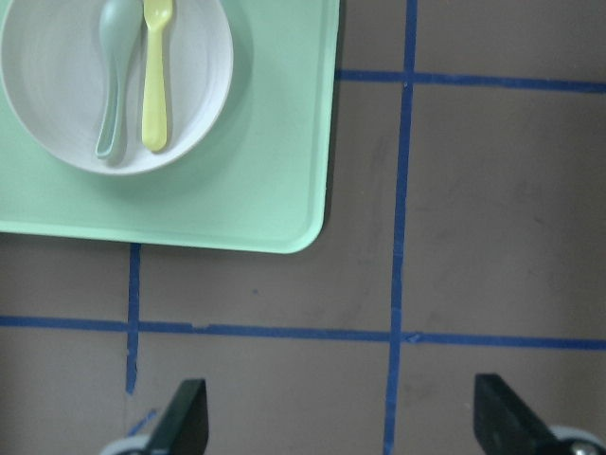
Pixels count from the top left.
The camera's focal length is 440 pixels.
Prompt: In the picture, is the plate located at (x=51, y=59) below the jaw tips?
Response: no

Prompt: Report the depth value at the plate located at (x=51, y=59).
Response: 38.9 cm

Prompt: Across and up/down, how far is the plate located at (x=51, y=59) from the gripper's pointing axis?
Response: 24.0 cm to the left and 18.4 cm up

